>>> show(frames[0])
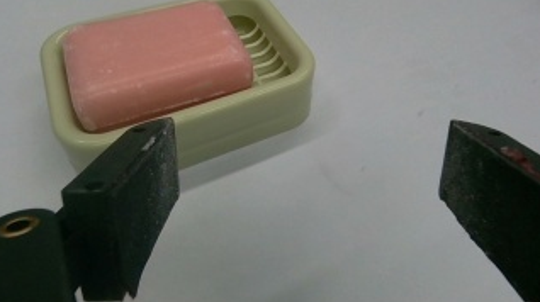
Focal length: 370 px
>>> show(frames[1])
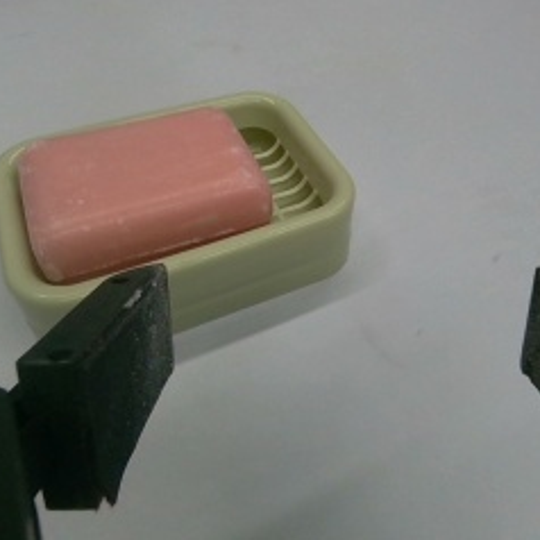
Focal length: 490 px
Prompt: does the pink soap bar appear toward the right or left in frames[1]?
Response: left

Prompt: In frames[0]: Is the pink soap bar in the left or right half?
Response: left

